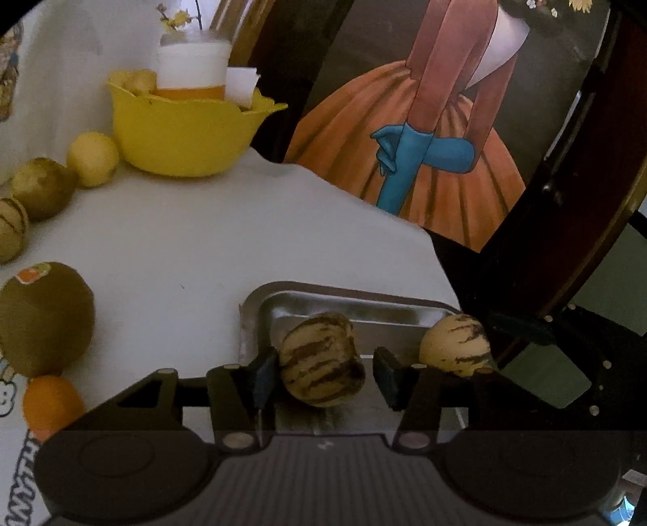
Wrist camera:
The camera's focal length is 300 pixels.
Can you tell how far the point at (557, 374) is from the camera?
Its depth is about 55.6 centimeters.
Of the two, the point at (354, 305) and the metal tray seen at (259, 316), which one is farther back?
The point at (354, 305), it's more distant.
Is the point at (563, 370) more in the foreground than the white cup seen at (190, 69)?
No.
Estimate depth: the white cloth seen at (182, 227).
It's 23.7 centimeters away.
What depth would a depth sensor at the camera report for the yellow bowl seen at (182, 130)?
About 22.8 centimeters.
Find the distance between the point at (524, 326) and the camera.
It's 18.3 centimeters away.
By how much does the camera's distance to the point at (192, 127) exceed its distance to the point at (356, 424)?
Estimated 6.4 centimeters.
